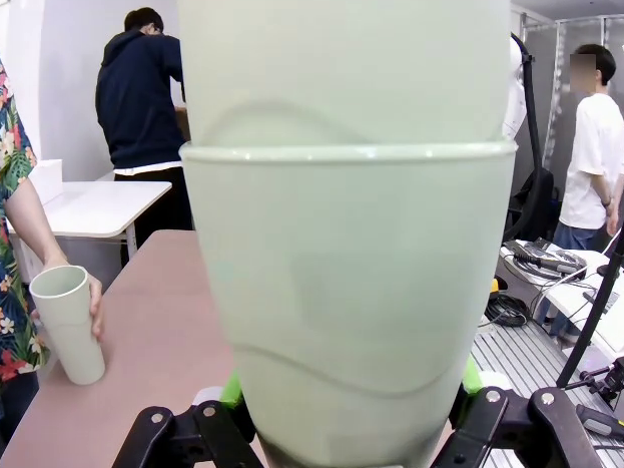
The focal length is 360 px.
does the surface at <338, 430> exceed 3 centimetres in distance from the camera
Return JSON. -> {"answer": true}
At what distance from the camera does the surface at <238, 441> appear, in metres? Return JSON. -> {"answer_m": 0.082}
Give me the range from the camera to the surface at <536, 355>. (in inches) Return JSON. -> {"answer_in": 30.4}
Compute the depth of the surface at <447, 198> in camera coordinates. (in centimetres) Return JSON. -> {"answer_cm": 6.0}
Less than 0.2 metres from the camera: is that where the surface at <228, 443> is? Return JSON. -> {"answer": true}
